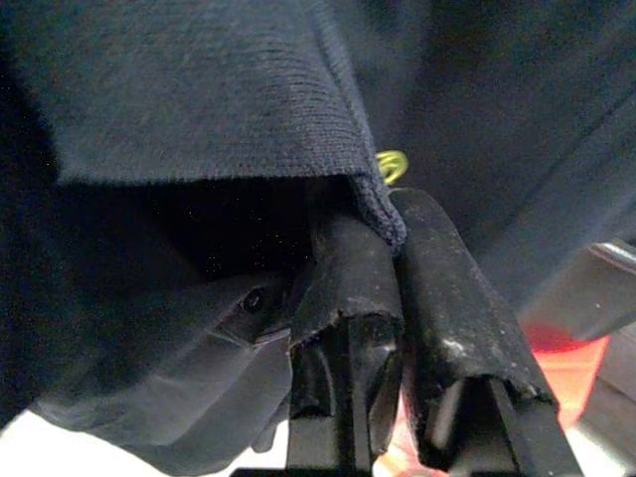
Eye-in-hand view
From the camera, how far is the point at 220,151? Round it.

6 cm

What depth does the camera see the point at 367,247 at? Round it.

6 cm

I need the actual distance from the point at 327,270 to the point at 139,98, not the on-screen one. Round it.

4 cm

